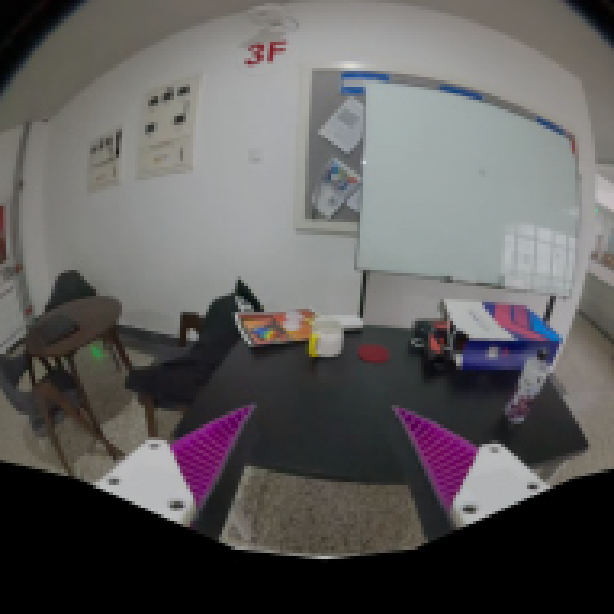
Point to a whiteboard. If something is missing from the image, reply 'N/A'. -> x=464, y=178
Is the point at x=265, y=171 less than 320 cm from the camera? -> yes
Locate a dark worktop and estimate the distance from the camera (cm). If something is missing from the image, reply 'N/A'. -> x=326, y=397, 62.4 cm
